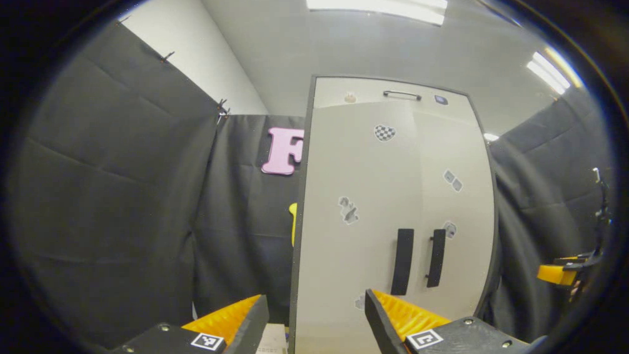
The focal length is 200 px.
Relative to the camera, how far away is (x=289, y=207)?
1059 mm

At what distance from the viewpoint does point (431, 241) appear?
384 millimetres

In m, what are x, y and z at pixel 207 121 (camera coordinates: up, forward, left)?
(0.449, 1.176, 0.713)

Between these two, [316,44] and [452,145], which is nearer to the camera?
[452,145]

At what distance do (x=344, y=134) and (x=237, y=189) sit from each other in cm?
80.0

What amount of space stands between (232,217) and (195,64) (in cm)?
155.9

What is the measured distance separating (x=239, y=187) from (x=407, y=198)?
92.0 centimetres

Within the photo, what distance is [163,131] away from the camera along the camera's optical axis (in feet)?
2.683

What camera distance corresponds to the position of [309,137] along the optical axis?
503mm

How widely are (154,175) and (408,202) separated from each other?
1.040m

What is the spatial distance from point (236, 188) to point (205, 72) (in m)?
1.380

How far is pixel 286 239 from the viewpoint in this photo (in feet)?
3.231

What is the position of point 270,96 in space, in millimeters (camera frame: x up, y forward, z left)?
(1411, 2771, 652)

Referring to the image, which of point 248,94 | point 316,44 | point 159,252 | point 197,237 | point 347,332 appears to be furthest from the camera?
point 248,94

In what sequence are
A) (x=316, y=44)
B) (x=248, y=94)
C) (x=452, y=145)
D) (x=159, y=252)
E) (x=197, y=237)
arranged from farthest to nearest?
(x=248, y=94) → (x=316, y=44) → (x=197, y=237) → (x=159, y=252) → (x=452, y=145)

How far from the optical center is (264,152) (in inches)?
46.63

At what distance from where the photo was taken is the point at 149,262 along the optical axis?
0.576 metres

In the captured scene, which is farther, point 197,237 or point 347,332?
point 197,237

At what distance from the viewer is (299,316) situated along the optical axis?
1.228ft

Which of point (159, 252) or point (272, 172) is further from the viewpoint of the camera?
point (272, 172)

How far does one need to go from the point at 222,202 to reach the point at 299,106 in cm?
244.0

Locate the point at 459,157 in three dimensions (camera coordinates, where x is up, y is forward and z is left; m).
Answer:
(0.068, 0.430, -0.383)

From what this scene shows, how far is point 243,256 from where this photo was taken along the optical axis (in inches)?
36.17
